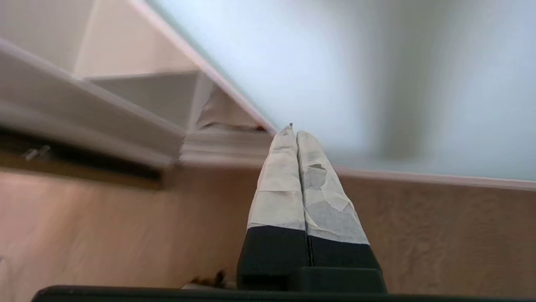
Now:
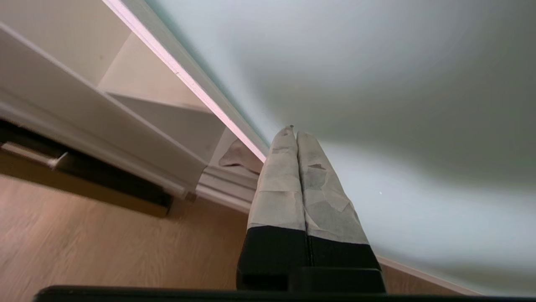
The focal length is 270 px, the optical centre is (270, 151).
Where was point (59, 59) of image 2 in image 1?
[35, 54]
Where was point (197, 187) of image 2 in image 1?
[182, 155]
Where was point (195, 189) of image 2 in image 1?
[180, 159]
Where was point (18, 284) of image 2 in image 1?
[38, 283]
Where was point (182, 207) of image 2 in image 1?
[172, 177]
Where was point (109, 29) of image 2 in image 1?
[71, 21]
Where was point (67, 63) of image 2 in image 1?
[43, 57]
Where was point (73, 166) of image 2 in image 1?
[66, 157]
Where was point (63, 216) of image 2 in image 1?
[62, 215]
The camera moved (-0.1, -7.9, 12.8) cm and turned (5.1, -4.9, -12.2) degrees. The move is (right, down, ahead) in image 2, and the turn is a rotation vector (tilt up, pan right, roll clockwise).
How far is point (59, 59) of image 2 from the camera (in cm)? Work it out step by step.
Same point in image 1: (35, 54)
Lens distortion: small
Without the rotation = (35, 54) rotated by (-5.1, 4.9, 12.2) degrees = (100, 45)
Disparity in x = 100 - 59 = 41 px
Pixels from centre = 100 - 270 = -170 px
Depth = (focal length * move right - pixels from centre * move ahead) / disparity = (270 * (-0.1) - (-170) * 12.8) / 41 = (-27 - (-2176)) / 41 = 2149 / 41 = 52.4 cm
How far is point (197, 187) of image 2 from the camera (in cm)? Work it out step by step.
Same point in image 1: (182, 155)
Lens distortion: small
Without the rotation = (182, 155) rotated by (-5.1, 4.9, 12.2) degrees = (205, 163)
Disparity in y = 163 - 187 = -24 px
Pixels from centre = 163 - 151 = 12 px
Depth = (focal length * move down - pixels from centre * move ahead) / disparity = (270 * (-7.9) - 12 * 12.8) / (-24) = (-2133 - 153.6) / (-24) = -2286.6 / (-24) = 95.3 cm
